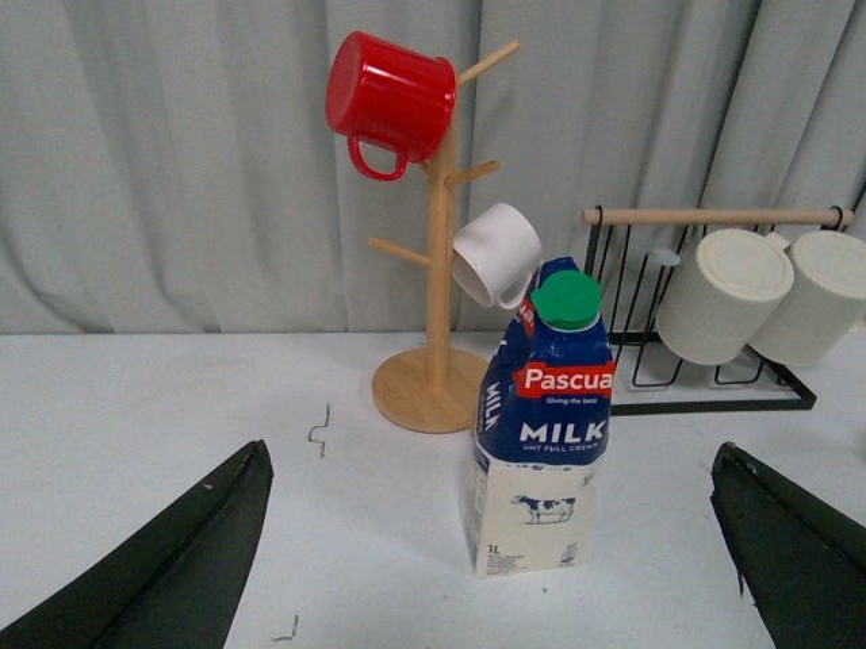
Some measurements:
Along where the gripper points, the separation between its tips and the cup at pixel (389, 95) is 29.6 cm.
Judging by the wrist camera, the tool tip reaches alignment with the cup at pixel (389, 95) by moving up.
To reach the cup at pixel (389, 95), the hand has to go left.
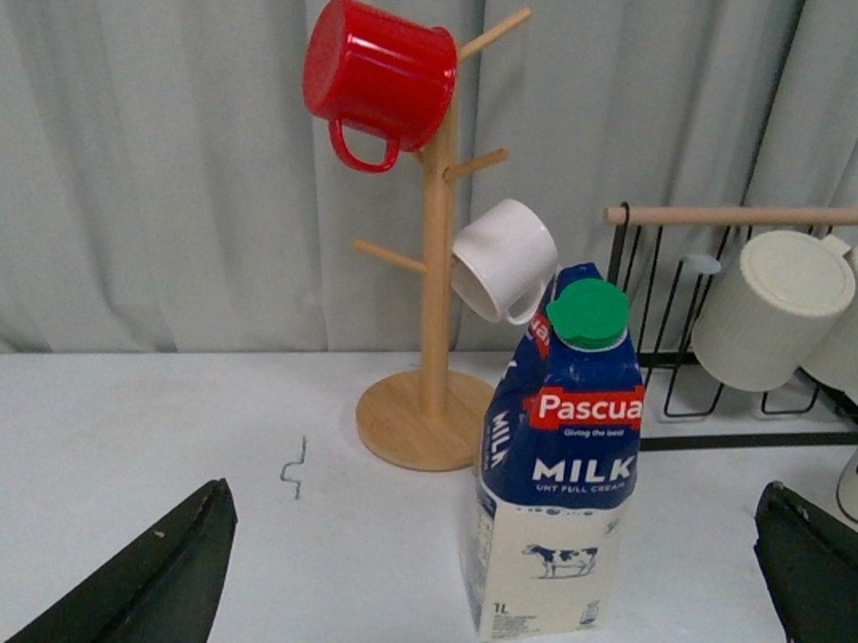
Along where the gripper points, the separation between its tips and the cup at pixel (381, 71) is 29.7 cm.
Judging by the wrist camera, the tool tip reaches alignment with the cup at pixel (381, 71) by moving up.
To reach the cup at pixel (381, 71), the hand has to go left.
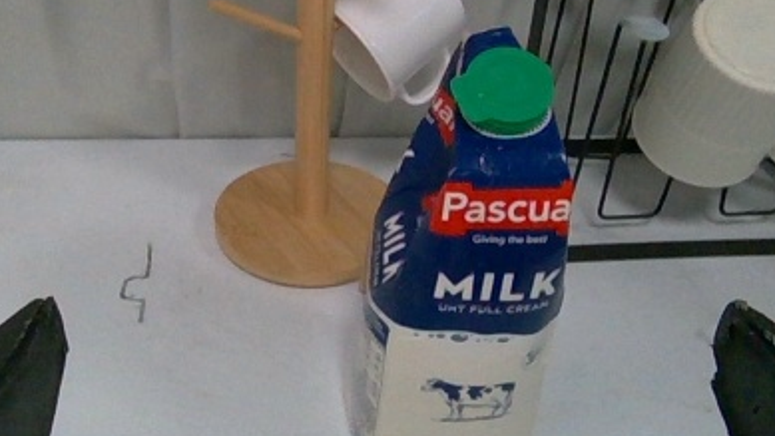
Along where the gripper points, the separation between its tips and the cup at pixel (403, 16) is 35.3 cm.
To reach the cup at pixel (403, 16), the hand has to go right.
